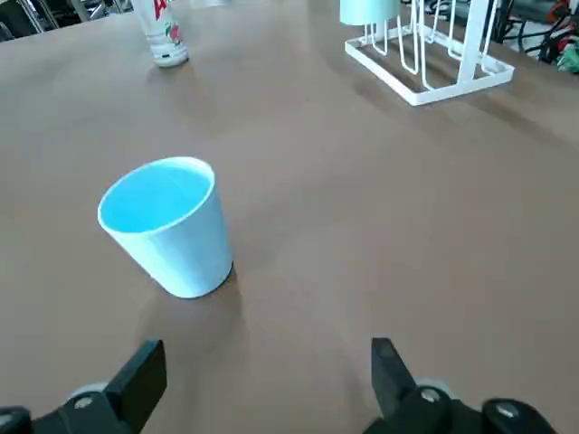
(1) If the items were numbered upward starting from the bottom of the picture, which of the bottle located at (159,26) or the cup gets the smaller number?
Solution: the cup
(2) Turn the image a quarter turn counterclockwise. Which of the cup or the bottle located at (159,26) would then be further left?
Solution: the bottle
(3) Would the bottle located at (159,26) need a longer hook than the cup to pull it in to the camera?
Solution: yes
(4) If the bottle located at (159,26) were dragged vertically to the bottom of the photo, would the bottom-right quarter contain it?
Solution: no
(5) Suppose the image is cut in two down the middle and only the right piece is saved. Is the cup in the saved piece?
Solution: no
